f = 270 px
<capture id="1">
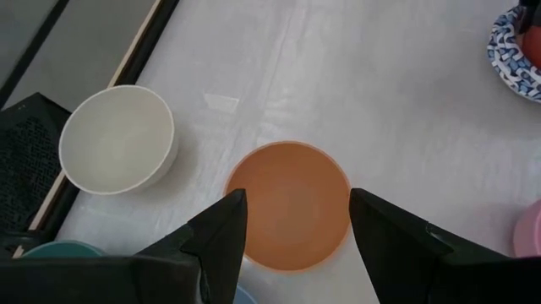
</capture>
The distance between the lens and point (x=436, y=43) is 0.47 metres.
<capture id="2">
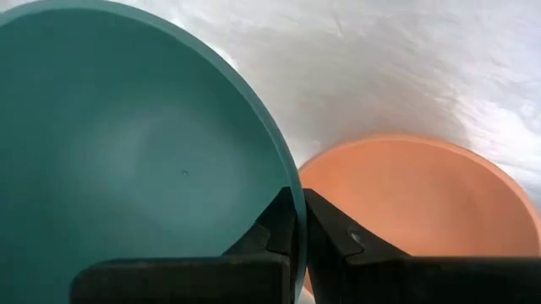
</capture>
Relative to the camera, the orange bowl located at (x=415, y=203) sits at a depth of 0.20 metres.
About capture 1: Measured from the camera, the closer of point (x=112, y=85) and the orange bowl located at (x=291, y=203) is the orange bowl located at (x=291, y=203).
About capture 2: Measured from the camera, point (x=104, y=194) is 0.15 metres away.
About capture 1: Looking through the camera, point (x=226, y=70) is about 0.46 metres away.
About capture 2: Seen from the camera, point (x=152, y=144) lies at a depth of 0.14 metres.
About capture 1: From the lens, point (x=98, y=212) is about 0.39 metres away.
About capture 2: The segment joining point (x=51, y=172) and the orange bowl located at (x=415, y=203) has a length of 0.23 metres.
